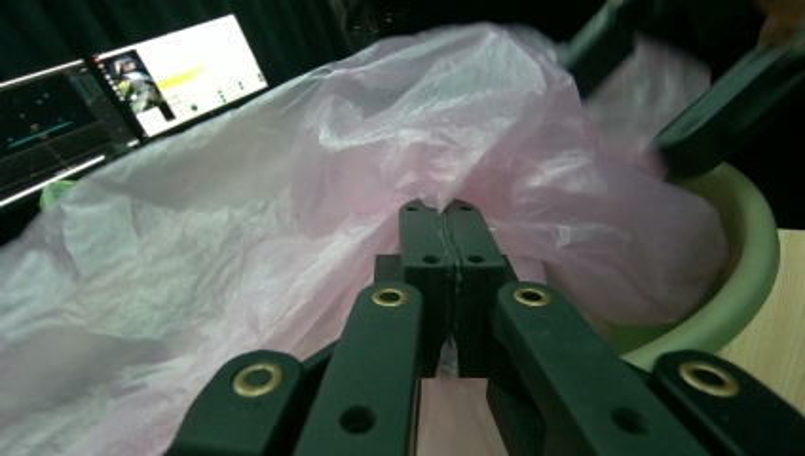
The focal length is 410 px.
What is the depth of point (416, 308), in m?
0.070
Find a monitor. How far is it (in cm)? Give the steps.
Location: (179, 75)
Endpoints: (118, 98), (250, 51)
Span in the image = √((250 - 118)² + (98 - 51)²) = 140 px
Actual span ≈ 59.2 cm
Distance from the camera = focal length · actual span / span in the image = 410 · 59.2 / 140 = 173.4 cm
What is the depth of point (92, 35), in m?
1.648
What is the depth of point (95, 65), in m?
1.524
